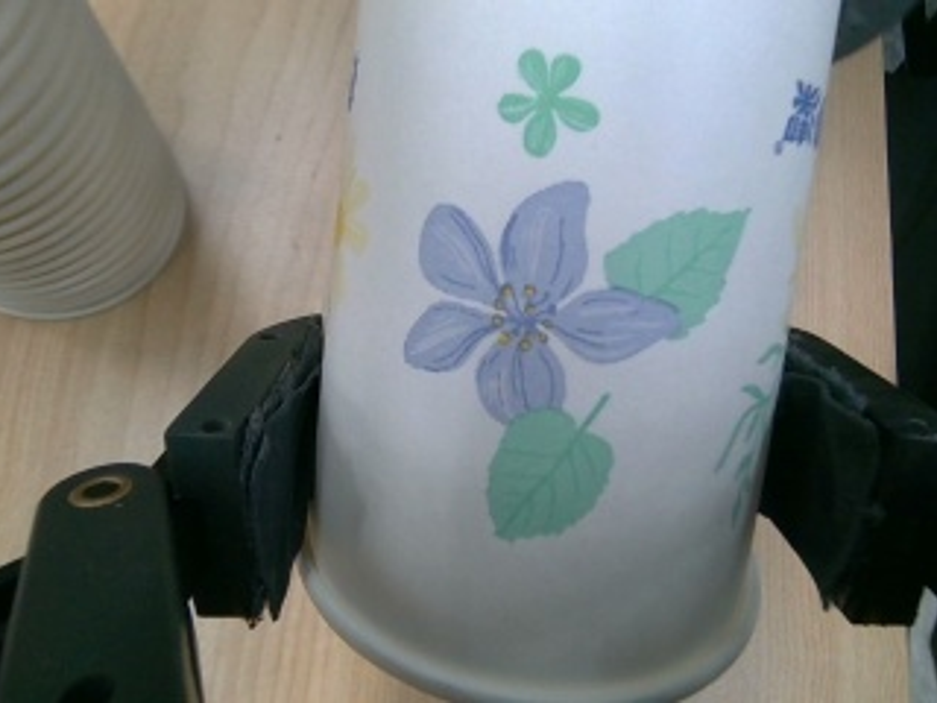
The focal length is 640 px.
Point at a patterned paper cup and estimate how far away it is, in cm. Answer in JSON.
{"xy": [572, 215], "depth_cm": 6.3}
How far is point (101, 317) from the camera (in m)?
0.189
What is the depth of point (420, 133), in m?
0.065
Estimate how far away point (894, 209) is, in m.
0.254
